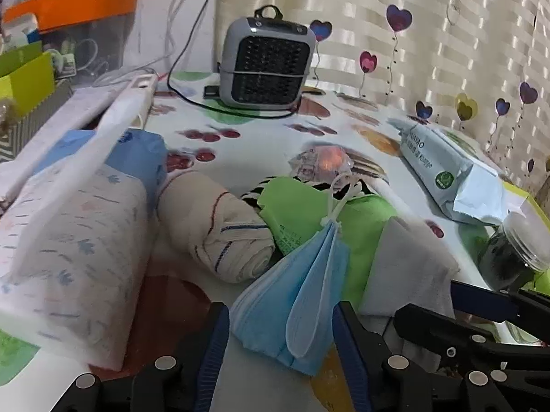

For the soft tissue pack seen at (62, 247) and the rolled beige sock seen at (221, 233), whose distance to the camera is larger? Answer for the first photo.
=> the rolled beige sock
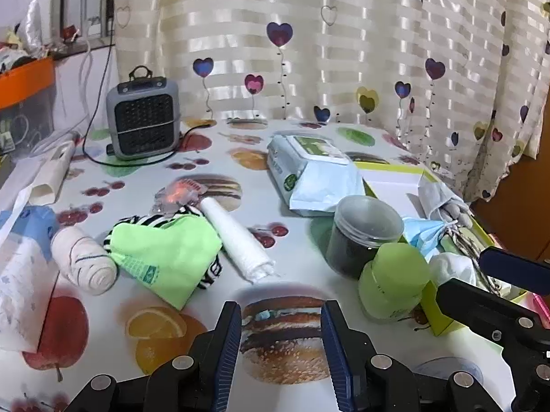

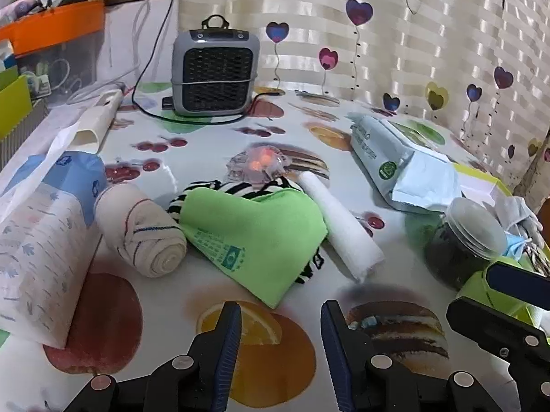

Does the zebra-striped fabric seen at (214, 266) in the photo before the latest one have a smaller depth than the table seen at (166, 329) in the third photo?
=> no
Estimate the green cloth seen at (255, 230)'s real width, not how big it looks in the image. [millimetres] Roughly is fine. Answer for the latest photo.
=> 93 mm
